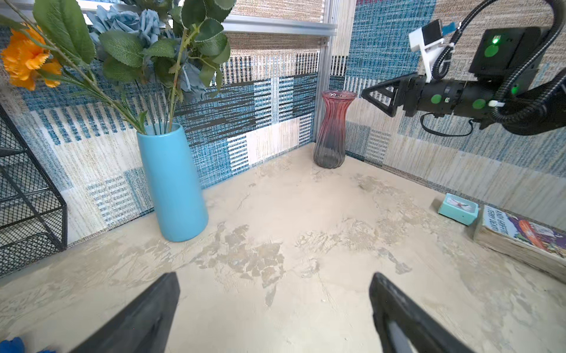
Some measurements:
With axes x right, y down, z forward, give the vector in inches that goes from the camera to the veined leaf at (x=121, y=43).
(-7.7, -6.1, 10.1)
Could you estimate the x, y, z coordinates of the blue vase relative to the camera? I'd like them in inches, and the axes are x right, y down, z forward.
(-6.9, 0.3, 13.6)
